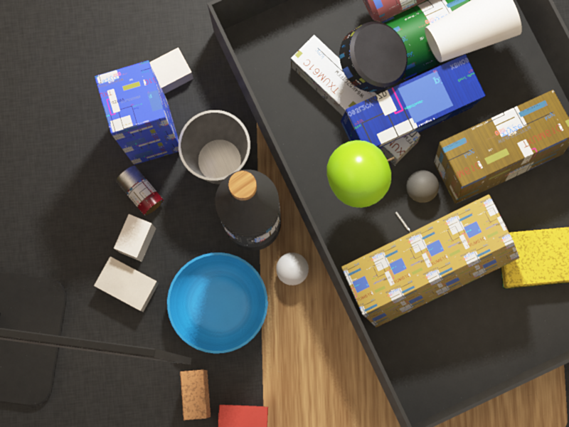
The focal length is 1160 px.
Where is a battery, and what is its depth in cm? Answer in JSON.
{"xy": [139, 190], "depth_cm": 153.7}
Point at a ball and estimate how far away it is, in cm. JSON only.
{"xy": [422, 186], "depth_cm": 152.1}
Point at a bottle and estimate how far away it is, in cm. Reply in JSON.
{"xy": [249, 209], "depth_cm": 132.9}
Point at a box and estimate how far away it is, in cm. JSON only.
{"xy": [138, 112], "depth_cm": 138.2}
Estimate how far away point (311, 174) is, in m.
1.567
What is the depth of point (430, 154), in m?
1.570
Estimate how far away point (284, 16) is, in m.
1.600
